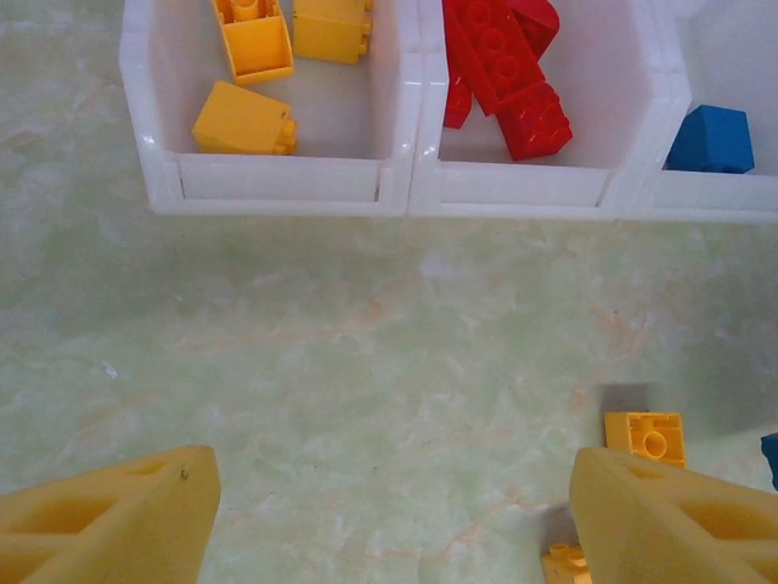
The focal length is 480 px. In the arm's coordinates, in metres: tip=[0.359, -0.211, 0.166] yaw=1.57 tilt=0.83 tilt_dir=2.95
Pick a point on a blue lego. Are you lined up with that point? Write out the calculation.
Blue lego: pixel (710, 139)
Going straight down, the gripper lands at: (336, 439)
Gap right in the picture: about 0.212 m
Gap up in the picture: about 0.172 m
Picture right, in the arm's axes = (cos(yaw), sin(yaw)) = (cos(1.57), sin(1.57)) = (0.001, 1.000)
Picture up, in the arm's axes = (-sin(yaw), cos(yaw)) = (-1.000, 0.001)
Move = gap right * picture right + gap up * picture up = 0.212 * (0.001, 1.000) + 0.172 * (-1.000, 0.001) = (-0.172, 0.212) m
New position = tip + move = (0.359, -0.211) + (-0.172, 0.212) = (0.187, 0.001) m
Distance to move = sqrt((-0.172)^2 + 0.212^2) = 0.273 m
Lined up (within 0.02 m)? 0.273 >= 0.02, so no
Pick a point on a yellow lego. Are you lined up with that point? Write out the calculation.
Yellow lego: pixel (646, 436)
Going straight down, the gripper lands at: (336, 439)
Gap right in the picture: about 0.156 m
Gap up in the picture: about 0.002 m
Picture right, in the arm's axes = (cos(yaw), sin(yaw)) = (cos(1.57), sin(1.57)) = (0.001, 1.000)
Picture up, in the arm's axes = (-sin(yaw), cos(yaw)) = (-1.000, 0.001)
Move = gap right * picture right + gap up * picture up = 0.156 * (0.001, 1.000) + 0.002 * (-1.000, 0.001) = (-0.002, 0.156) m
New position = tip + move = (0.359, -0.211) + (-0.002, 0.156) = (0.357, -0.055) m
Distance to move = sqrt((-0.002)^2 + 0.156^2) = 0.156 m
Lined up (within 0.02 m)? 0.156 >= 0.02, so no
